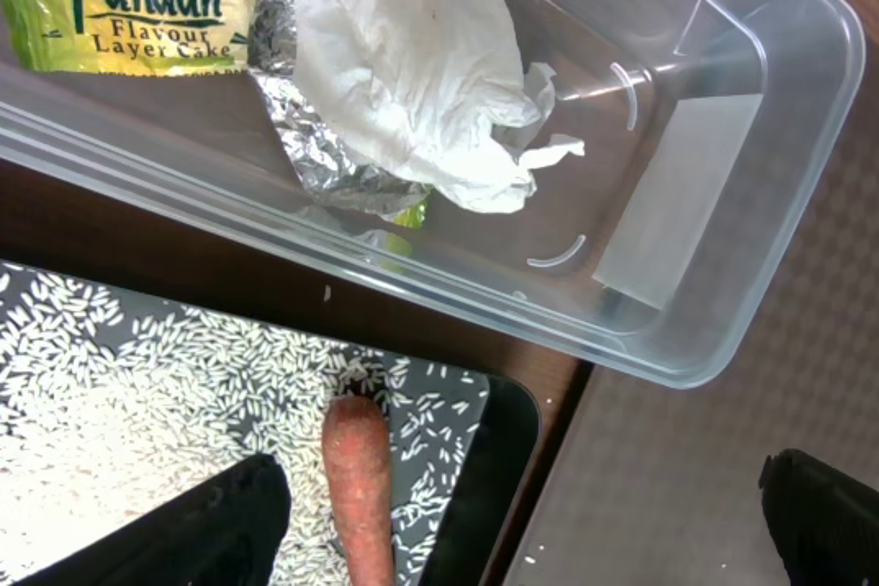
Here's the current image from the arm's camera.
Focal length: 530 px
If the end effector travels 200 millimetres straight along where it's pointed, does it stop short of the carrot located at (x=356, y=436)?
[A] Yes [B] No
B

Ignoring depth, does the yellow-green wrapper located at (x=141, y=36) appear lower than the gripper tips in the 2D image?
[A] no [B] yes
A

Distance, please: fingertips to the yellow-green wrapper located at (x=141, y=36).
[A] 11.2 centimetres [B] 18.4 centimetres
B

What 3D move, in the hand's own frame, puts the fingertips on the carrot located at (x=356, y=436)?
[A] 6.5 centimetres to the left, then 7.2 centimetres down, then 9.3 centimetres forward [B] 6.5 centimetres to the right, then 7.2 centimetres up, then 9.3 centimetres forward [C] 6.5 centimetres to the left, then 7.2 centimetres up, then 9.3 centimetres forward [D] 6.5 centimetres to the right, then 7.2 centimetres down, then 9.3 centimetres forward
A

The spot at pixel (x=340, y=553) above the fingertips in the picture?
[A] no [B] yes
A

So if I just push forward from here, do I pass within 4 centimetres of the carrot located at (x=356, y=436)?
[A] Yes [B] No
B

